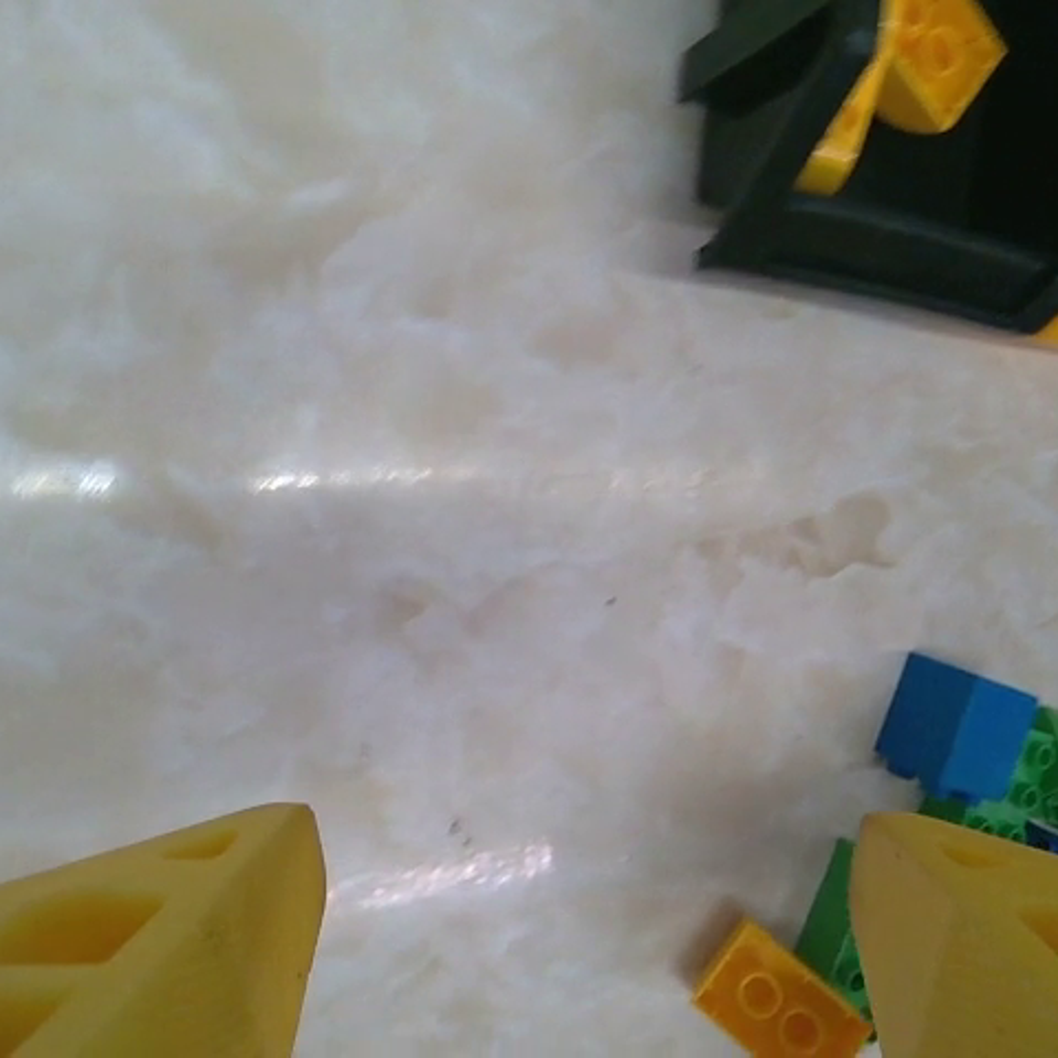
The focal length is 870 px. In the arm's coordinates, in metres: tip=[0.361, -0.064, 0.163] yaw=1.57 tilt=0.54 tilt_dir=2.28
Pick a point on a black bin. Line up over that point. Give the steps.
Black bin: pixel (924, 241)
Spot straight below the gripper: (349, 606)
Error right in the picture ≈ 0.146 m
Error up in the picture ≈ 0.099 m
Picture right, in the arm's axes = (cos(yaw), sin(yaw)) = (cos(1.57), sin(1.57)) = (0.001, 1.000)
Picture up, in the arm's axes = (-sin(yaw), cos(yaw)) = (-1.000, 0.001)
Move = error right · picture right + error up · picture up = 0.146 · (0.001, 1.000) + 0.099 · (-1.000, 0.001) = (-0.099, 0.146) m
Goal = tip + move = (0.361, -0.064) + (-0.099, 0.146) = (0.262, 0.082) m
Length of the move = √((-0.099)² + 0.146²) = 0.176 m
Lined up before the move (within 0.02 m)? 0.176 ≥ 0.02, so no
